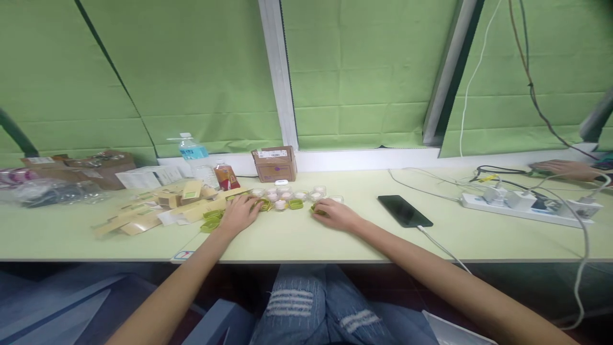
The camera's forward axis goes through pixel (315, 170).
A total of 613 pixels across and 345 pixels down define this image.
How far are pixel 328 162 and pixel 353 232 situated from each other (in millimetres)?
619

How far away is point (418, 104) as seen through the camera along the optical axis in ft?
2.62

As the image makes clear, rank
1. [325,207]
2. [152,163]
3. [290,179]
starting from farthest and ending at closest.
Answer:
[152,163], [290,179], [325,207]

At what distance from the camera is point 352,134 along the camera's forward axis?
0.88 meters

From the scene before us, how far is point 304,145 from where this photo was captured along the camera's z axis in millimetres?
908

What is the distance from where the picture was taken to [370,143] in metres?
0.91

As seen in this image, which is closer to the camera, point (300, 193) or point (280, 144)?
point (300, 193)

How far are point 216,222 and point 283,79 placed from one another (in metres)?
0.81

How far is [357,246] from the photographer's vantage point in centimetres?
32.6

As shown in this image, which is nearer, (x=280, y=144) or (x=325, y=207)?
(x=325, y=207)

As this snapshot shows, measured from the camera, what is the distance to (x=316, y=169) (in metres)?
0.94

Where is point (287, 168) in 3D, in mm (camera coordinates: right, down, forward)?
(-129, -15, 711)

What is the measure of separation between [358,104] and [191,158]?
0.84 metres

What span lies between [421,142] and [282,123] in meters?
0.80

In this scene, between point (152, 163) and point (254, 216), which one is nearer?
point (254, 216)

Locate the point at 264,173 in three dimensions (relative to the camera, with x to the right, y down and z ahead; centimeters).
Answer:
(-23.5, 1.6, 71.6)

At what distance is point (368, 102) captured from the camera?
77.1 centimetres

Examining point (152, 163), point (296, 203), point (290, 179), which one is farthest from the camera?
point (152, 163)

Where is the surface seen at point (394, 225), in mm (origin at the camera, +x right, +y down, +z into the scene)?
(208, 190, 404)

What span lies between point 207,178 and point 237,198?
1.218ft

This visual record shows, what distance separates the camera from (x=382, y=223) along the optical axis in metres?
0.41

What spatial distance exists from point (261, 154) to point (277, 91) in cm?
41.3

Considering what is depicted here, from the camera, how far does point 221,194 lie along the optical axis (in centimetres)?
57.0
